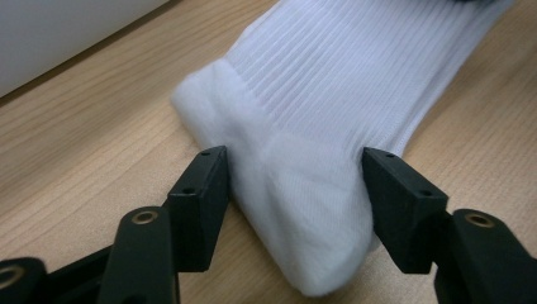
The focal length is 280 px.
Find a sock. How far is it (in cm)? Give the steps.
Pixel: (327, 82)
Endpoints: (232, 47), (405, 146)
Size in the image = √((405 - 232)² + (146 - 47)²) = 199 px
True size ≈ 11.0 cm
Depth = focal length · true size / size in the image = 280 · 11.0 / 199 = 15.5 cm
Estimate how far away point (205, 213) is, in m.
0.08
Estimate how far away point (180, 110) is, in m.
0.14
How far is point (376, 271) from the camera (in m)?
0.14
